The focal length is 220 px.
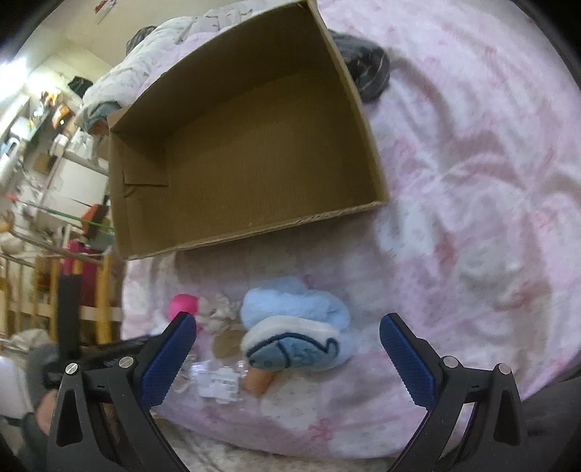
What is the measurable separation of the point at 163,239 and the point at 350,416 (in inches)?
11.98

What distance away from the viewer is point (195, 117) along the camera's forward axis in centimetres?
25.0

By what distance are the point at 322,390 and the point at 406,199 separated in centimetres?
17.6

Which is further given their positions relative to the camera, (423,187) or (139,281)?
(139,281)

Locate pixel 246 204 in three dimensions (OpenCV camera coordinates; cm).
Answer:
(-4.7, -5.3, 24.1)

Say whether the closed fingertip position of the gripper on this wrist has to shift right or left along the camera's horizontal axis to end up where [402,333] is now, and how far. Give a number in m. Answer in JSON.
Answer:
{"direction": "right", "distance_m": 0.049}

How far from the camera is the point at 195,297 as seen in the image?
235 mm

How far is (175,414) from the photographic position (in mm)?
220

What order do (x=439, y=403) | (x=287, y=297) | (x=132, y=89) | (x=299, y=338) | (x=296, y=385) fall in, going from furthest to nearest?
(x=132, y=89), (x=296, y=385), (x=287, y=297), (x=299, y=338), (x=439, y=403)

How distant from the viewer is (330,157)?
20.3cm

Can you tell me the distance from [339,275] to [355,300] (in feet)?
0.081

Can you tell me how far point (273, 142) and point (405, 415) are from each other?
0.960 feet

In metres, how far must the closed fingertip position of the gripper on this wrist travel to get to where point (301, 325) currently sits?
0.011

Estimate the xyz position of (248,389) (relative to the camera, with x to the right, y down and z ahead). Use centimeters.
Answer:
(-3.7, 12.8, 17.8)

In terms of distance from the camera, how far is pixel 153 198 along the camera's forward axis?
0.268 metres

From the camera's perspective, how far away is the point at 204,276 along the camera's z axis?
0.247 meters

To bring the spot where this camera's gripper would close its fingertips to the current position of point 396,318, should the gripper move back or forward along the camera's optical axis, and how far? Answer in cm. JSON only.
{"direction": "back", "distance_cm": 3.3}

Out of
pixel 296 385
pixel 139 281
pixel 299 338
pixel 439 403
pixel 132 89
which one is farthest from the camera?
pixel 132 89

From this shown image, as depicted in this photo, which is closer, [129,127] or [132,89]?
[129,127]

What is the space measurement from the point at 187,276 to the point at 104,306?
4.603 feet

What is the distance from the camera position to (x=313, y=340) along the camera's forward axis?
0.415 feet

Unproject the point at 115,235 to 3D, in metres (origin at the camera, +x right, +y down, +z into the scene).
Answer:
(-0.208, -0.020, 0.209)

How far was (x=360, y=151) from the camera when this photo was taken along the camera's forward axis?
0.622 ft

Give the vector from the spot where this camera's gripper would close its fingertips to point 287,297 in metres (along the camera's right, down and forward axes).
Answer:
(-0.002, -0.006, 0.020)

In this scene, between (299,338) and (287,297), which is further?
(287,297)

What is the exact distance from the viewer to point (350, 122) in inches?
7.50

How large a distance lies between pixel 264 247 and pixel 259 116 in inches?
6.08
